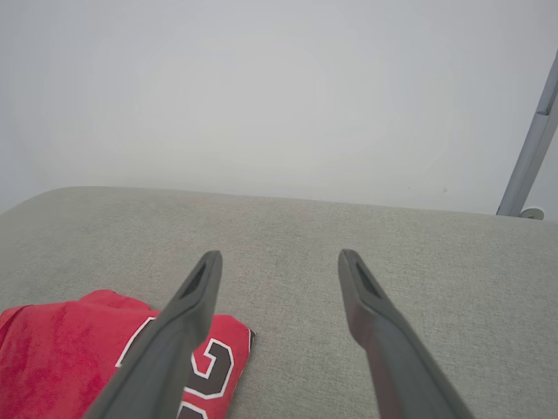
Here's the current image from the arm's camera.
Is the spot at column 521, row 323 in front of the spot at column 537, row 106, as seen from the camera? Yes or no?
Yes.

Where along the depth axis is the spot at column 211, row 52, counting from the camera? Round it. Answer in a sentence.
The spot at column 211, row 52 has a depth from the camera of 0.53m.

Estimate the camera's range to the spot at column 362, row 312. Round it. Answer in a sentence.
The camera sees the spot at column 362, row 312 at a depth of 0.08m.

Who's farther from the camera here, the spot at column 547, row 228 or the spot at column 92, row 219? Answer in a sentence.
As for the spot at column 547, row 228 and the spot at column 92, row 219, the farther away is the spot at column 92, row 219.

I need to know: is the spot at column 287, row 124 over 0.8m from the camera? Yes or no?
No.

